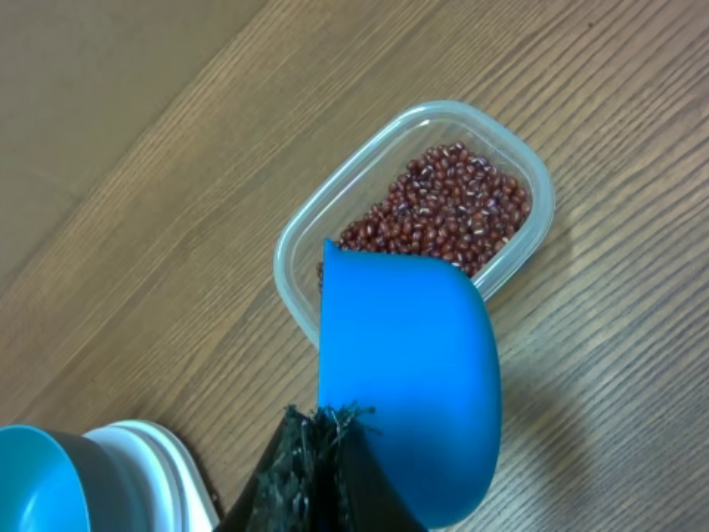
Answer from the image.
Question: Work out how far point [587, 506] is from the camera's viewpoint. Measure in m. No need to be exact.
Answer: 0.26 meters or so.

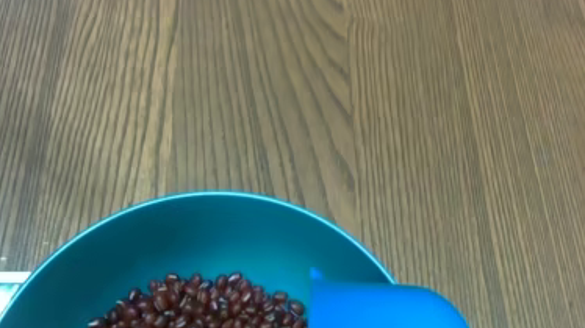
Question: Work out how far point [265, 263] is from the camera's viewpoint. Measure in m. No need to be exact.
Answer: 0.25 meters or so.

